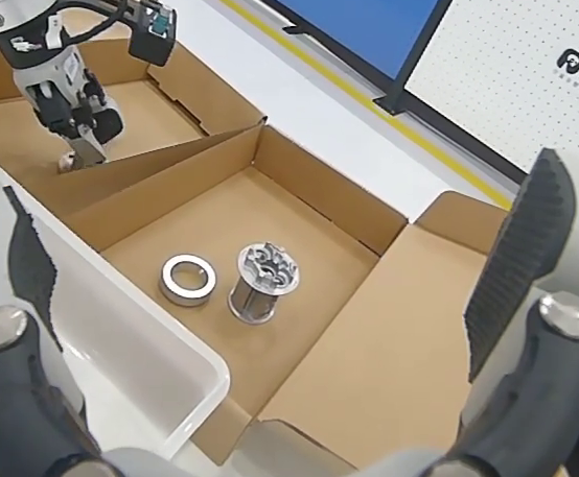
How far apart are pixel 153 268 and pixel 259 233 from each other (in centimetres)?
11.7

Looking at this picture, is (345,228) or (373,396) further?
(345,228)

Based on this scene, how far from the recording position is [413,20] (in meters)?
1.870

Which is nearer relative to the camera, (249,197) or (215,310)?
(215,310)

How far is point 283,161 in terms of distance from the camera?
1.920 ft

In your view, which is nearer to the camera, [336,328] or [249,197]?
[336,328]

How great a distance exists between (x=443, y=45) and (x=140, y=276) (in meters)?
1.721

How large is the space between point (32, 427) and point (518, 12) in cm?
192.8

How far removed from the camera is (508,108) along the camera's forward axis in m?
1.764

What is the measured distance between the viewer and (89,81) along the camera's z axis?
46.8cm

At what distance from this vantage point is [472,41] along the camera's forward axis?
175.9 cm

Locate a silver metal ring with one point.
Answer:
(188,278)

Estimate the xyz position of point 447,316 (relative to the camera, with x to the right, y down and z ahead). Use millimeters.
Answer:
(127, 66, 430)

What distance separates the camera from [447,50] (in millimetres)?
1828

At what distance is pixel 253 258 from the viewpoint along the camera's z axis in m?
0.439

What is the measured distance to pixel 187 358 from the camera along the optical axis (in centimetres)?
33.2

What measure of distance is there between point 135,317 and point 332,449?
144mm

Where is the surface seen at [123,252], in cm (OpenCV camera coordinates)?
(-14.8, 1.5, 46.3)
